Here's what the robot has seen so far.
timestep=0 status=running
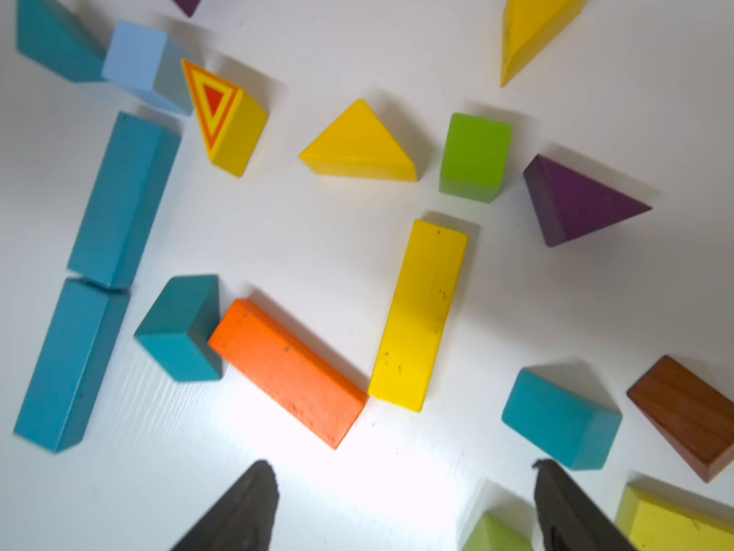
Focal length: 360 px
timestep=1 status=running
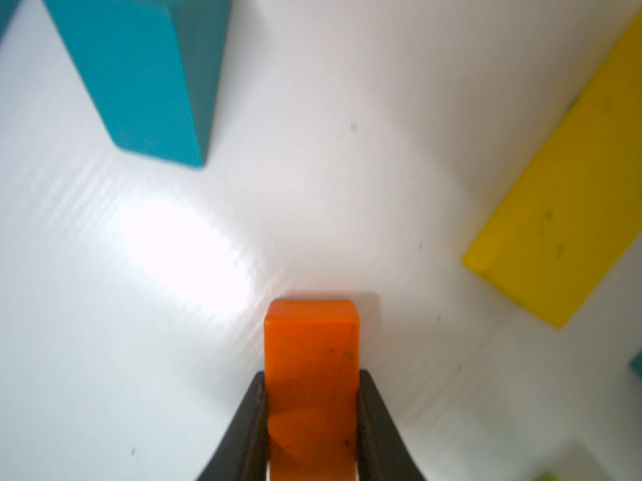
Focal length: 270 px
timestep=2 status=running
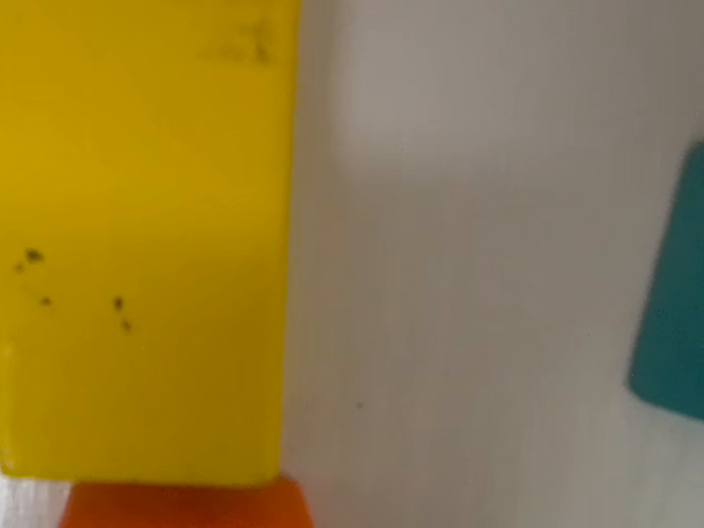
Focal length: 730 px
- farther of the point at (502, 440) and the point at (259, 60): the point at (502, 440)
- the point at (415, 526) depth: 4.0 in
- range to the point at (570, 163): 3.8 in
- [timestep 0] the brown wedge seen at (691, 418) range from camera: 6.2 in
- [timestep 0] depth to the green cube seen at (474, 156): 6.7 in
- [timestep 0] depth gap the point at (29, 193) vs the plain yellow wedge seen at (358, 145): 2.5 in
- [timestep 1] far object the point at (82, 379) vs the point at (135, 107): the point at (82, 379)
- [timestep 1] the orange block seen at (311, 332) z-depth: 3.1 in
